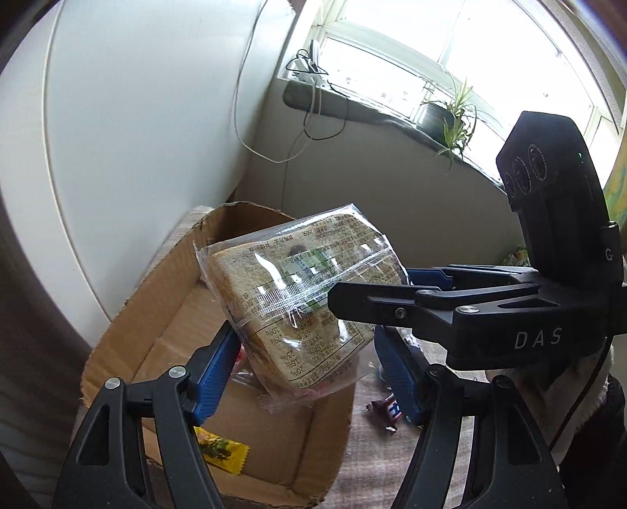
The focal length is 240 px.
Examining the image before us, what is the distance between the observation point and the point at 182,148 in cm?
24.5

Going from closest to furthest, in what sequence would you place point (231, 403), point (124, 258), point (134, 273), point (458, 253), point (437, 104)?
1. point (231, 403)
2. point (124, 258)
3. point (134, 273)
4. point (437, 104)
5. point (458, 253)

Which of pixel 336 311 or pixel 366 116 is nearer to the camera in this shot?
pixel 336 311

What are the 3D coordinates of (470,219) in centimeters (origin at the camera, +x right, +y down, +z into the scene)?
(59.4, -15.0, 74.0)

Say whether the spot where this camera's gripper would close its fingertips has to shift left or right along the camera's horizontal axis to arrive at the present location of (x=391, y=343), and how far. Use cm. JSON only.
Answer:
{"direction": "right", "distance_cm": 3.5}

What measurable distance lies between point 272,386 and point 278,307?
0.130 feet

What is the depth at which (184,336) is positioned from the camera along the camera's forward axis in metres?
0.193

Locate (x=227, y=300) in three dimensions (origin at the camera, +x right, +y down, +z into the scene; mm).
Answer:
(-37, 18, 104)

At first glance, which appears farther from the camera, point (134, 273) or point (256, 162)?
point (256, 162)

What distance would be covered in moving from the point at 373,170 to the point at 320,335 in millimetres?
657

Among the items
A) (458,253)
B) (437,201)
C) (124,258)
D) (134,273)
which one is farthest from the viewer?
(458,253)

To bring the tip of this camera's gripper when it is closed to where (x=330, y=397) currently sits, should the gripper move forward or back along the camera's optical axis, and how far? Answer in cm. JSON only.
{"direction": "forward", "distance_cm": 3.9}

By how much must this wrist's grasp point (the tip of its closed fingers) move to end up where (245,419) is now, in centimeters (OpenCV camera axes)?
(-5.1, 9.4, 2.9)

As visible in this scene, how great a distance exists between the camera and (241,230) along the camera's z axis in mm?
290

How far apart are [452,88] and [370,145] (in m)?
1.050

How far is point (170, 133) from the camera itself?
0.660 feet

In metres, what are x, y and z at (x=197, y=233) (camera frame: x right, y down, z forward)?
(-0.111, -0.026, 0.220)

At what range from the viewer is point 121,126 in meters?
0.120

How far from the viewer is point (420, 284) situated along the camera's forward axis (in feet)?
0.498

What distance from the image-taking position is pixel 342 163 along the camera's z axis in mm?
657

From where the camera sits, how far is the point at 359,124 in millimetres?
580

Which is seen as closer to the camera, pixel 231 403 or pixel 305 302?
pixel 305 302

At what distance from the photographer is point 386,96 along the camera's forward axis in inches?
43.50

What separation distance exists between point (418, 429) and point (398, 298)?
0.676 feet

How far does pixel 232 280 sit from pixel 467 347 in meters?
0.096

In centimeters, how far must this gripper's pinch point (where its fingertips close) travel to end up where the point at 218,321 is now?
12.6
